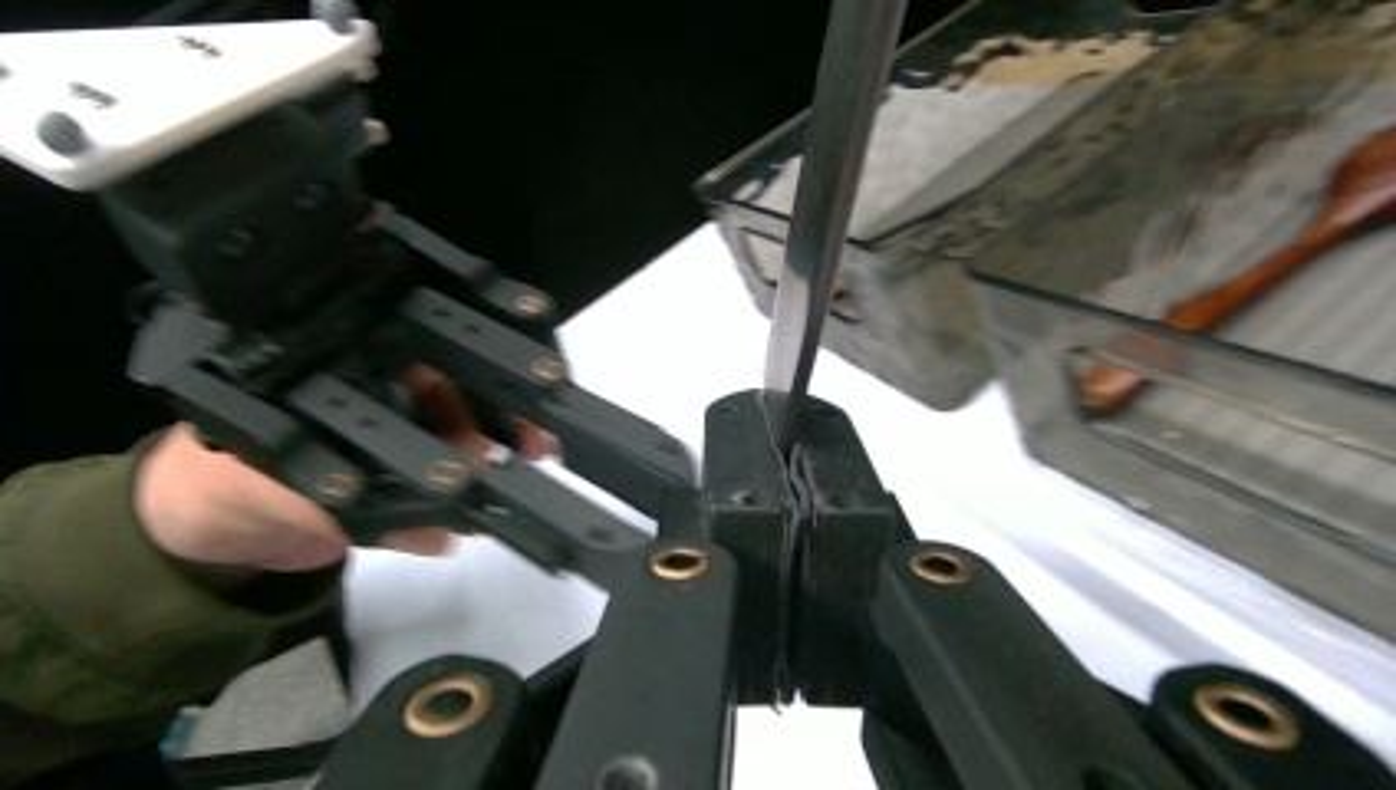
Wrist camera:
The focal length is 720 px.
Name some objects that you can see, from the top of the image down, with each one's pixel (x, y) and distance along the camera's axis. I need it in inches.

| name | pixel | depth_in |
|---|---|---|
| clear plastic container | [989, 80] | 16.0 |
| clear plastic container | [1186, 288] | 10.1 |

